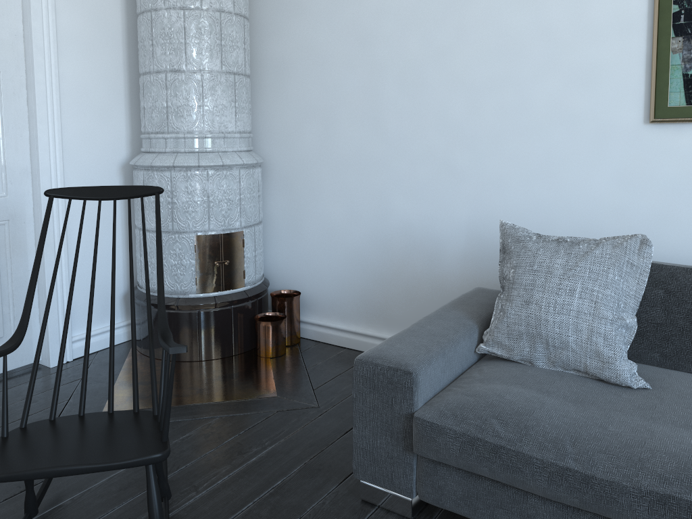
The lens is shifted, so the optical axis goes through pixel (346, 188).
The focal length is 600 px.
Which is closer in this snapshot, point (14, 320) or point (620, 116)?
point (620, 116)

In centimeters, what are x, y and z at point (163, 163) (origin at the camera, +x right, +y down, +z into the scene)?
(-93, -13, 303)

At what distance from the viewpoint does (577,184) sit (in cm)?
256

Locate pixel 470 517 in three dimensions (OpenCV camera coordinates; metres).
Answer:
(0.35, 0.94, 1.69)

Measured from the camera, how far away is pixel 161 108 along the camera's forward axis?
3085mm

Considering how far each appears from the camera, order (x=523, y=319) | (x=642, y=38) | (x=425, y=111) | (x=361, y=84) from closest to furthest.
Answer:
(x=523, y=319)
(x=642, y=38)
(x=425, y=111)
(x=361, y=84)

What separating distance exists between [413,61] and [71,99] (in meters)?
1.78

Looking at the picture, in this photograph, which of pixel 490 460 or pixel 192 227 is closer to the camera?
pixel 490 460

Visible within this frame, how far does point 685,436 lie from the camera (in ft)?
5.10

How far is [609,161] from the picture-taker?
2483 mm

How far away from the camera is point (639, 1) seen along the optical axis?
2375 mm

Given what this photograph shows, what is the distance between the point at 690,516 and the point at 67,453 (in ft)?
4.88

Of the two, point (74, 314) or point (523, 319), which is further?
point (74, 314)

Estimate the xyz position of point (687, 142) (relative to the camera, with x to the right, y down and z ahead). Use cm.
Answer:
(133, -18, 232)

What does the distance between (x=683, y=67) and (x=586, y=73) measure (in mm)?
358

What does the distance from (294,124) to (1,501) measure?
218 cm

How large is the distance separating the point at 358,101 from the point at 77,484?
6.87 ft

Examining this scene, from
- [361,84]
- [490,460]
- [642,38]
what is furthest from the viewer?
[361,84]

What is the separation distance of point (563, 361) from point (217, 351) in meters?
1.85

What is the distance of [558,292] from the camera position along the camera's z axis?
1.98 meters

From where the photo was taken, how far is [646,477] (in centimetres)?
144

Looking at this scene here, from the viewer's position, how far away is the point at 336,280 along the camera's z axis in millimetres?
3321

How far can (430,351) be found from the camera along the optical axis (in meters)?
1.91
